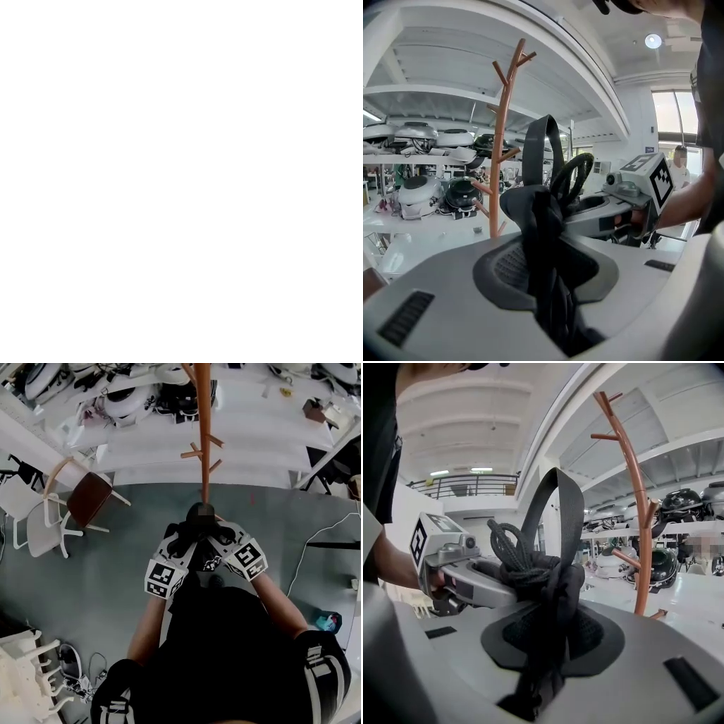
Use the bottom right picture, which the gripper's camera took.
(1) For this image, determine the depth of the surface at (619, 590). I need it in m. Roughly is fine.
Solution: 0.68m
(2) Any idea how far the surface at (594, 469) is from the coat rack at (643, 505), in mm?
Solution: 2608mm
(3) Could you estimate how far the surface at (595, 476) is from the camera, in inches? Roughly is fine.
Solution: 93in
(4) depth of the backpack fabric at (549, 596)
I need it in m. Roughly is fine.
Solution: 0.09m
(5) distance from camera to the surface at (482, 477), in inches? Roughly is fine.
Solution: 136in
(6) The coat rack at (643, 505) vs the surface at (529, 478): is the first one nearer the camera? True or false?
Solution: True
